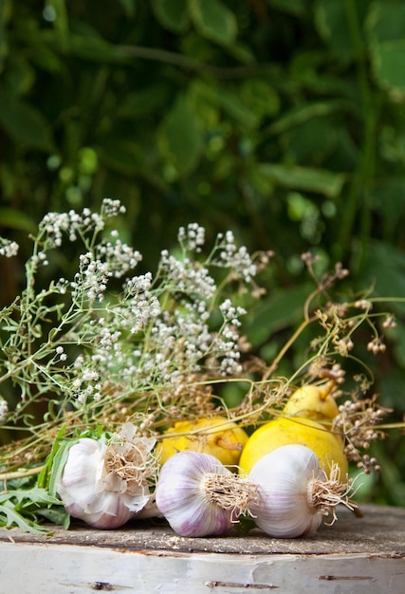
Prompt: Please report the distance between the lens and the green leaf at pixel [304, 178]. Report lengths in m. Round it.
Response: 1.38 m

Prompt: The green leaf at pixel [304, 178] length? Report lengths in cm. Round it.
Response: 9 cm

